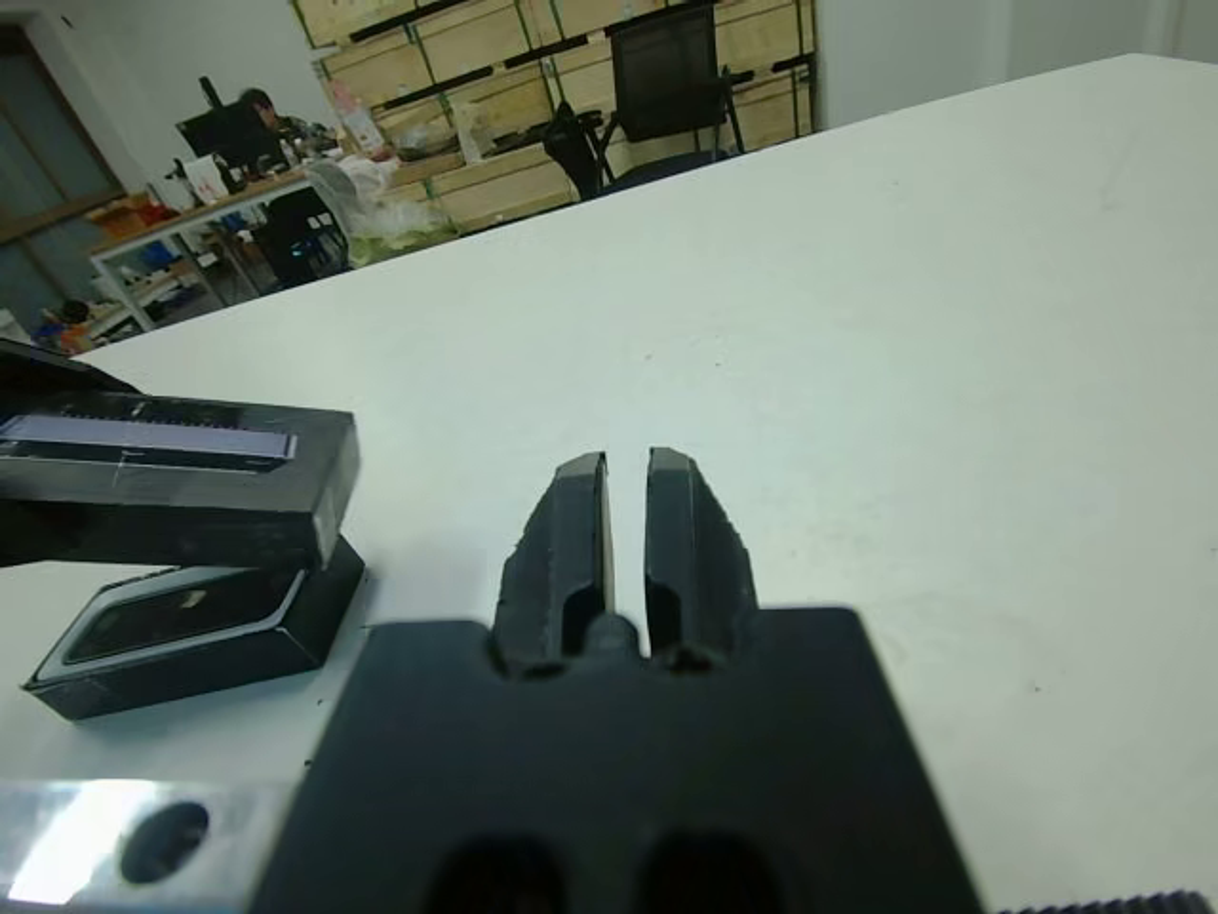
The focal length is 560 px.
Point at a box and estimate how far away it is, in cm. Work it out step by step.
Pixel: (145, 657)
Edge pixels: (43, 662), (350, 596)
Span in pixels = sqrt((350 - 43)^2 + (662 - 596)^2) = 314 px
Real span: about 10.9 cm
Depth = focal length * real span / span in pixels = 560 * 10.9 / 314 = 19.4 cm
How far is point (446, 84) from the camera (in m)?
2.630
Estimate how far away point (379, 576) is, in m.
0.221
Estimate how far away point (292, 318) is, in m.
0.559
